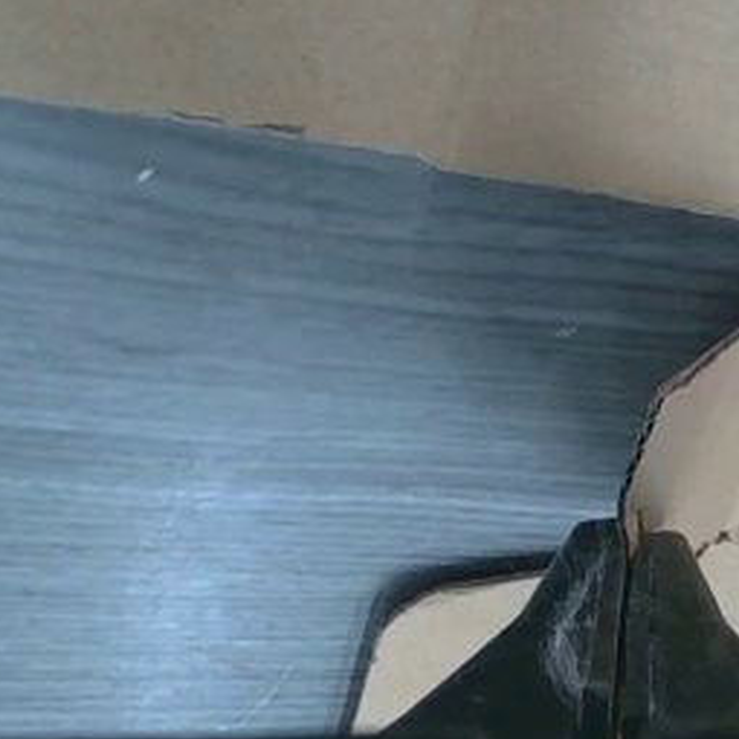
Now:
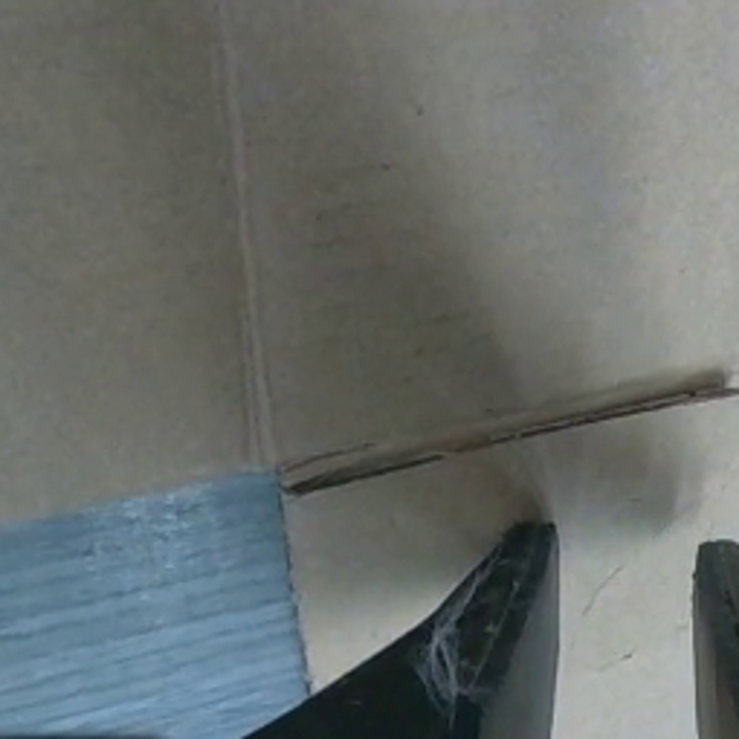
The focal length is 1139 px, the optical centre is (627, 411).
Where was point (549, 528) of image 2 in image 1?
moved
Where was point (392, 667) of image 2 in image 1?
on the gripper
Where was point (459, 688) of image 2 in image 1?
on the gripper
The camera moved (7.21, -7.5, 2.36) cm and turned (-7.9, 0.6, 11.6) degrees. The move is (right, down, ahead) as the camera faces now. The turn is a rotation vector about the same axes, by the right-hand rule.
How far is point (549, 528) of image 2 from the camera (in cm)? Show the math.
Match in image 1: it moved, so can't triangulate
Depth ≈ 14.4 cm
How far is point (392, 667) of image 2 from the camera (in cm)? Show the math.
Match in image 1: it moves with the camera, so can't triangulate
Depth ≈ 9.6 cm
